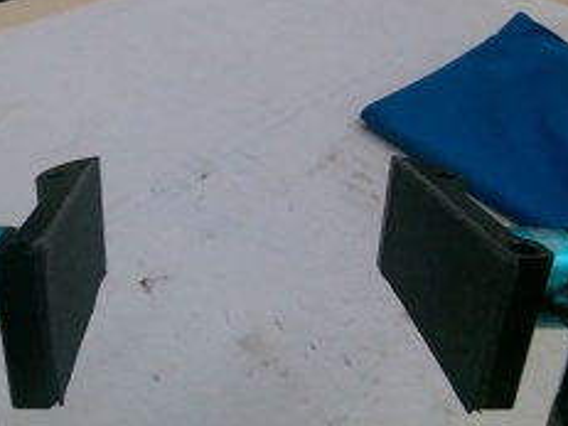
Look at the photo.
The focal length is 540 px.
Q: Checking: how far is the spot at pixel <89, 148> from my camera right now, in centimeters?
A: Roughly 28.2 cm.
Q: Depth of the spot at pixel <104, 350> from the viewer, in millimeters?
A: Roughly 202 mm.
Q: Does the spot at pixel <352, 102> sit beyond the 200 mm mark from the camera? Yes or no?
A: Yes.
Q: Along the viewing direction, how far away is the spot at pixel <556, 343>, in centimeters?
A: Roughly 24.8 cm.
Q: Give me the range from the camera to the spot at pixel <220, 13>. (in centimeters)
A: Roughly 42.0 cm.
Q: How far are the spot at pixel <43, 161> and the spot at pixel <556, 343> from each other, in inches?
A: Roughly 10.1 in.
